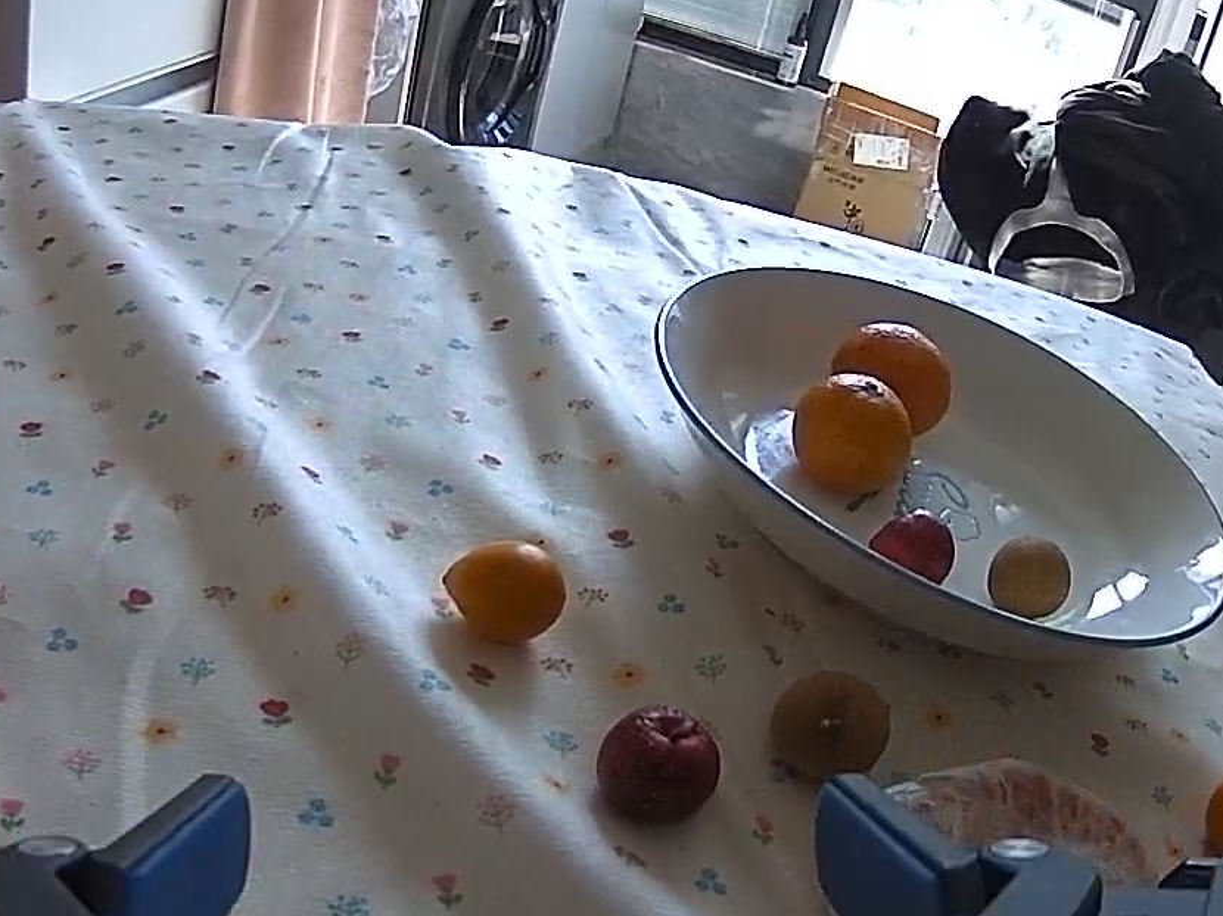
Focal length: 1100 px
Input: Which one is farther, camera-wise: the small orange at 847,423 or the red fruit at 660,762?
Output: small orange
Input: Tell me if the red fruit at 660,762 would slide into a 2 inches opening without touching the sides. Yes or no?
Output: Yes.
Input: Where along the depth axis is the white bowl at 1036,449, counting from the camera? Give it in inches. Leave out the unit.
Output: 15.2
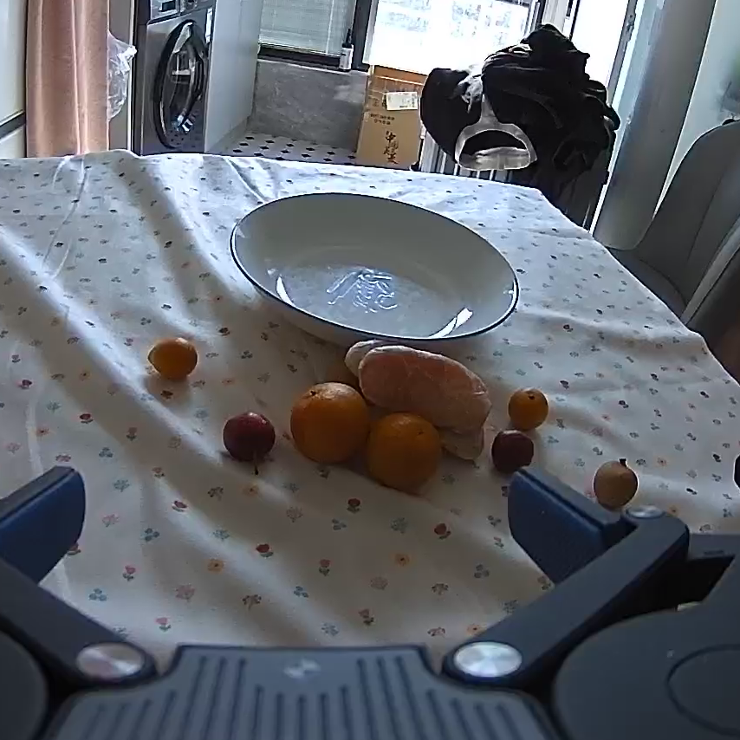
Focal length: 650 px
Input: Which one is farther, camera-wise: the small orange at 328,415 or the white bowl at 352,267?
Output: white bowl
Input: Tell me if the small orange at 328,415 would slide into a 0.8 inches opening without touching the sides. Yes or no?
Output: No.
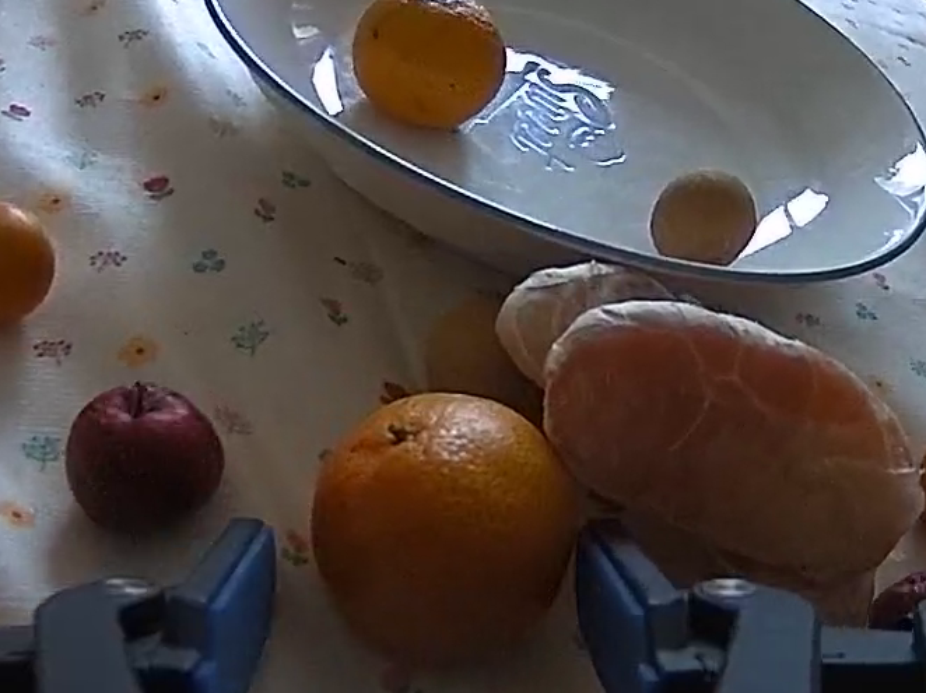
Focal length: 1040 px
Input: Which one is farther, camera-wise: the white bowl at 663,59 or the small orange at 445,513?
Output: white bowl
